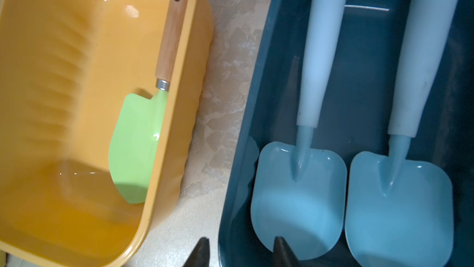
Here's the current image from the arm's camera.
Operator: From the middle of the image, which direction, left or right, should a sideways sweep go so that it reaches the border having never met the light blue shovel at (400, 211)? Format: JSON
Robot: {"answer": "left"}
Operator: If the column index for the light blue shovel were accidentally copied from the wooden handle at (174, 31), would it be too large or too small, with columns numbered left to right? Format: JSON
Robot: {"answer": "too small"}
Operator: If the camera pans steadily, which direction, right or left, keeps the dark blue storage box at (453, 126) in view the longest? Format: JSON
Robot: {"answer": "right"}
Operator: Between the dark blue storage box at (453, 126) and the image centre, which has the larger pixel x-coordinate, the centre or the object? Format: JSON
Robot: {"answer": "the object"}
